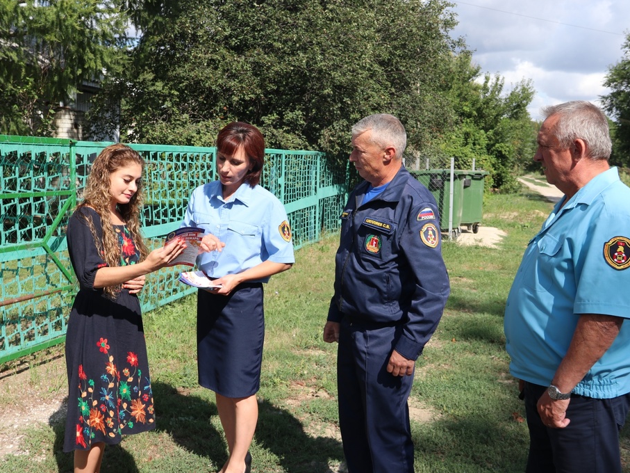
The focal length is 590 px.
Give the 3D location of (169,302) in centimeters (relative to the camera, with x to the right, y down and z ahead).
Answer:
(-161, 74, 659)

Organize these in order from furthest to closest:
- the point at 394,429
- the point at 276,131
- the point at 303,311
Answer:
the point at 276,131, the point at 303,311, the point at 394,429

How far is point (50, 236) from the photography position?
473cm

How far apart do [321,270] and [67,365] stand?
6.28 meters

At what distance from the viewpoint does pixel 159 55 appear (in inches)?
518

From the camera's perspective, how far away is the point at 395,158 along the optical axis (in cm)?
271

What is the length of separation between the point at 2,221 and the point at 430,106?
13660mm

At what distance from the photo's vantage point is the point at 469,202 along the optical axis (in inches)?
518

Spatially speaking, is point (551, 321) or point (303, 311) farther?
point (303, 311)

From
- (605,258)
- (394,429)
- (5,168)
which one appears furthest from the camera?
(5,168)

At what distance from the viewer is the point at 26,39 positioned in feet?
34.0

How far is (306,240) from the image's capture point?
37.2 feet

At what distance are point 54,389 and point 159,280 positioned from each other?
2.13 meters

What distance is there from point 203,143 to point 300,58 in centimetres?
272

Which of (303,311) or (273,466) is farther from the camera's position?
(303,311)

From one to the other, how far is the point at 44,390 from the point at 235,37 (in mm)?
10017

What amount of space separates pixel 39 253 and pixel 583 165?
406 centimetres

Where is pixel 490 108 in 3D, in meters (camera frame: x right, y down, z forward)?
(8.07, -5.85, 27.37)

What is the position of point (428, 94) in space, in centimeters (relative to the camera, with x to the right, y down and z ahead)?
(319, -398, 1669)

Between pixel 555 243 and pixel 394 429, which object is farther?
pixel 394 429

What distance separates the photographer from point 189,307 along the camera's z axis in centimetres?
646

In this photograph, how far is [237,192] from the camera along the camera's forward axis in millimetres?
3109

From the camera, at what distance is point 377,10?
1509cm
